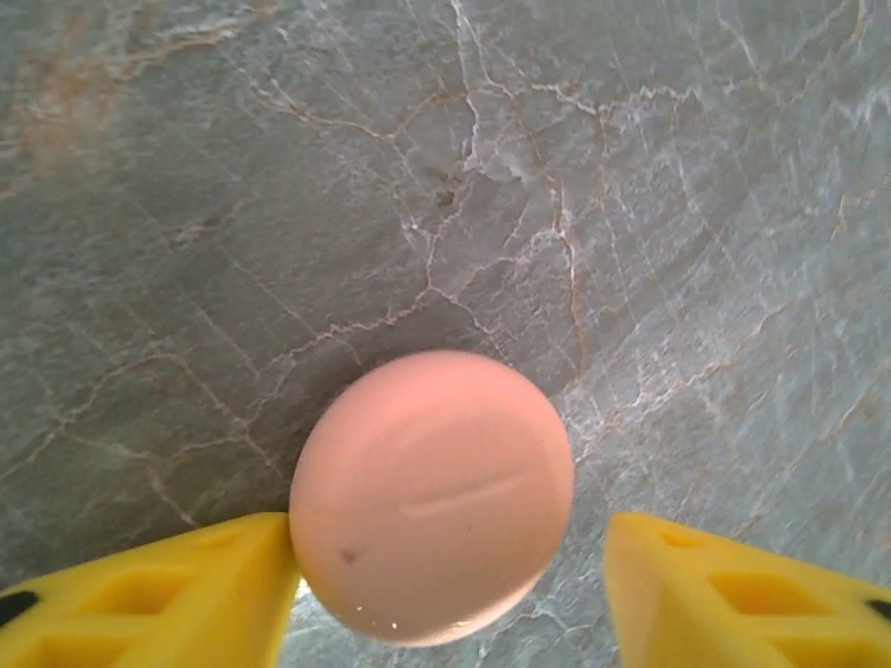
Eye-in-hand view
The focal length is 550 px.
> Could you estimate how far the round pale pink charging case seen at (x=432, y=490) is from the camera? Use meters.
0.079 meters or so.
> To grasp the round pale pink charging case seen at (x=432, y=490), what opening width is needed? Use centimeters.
4.6 centimeters, roughly.
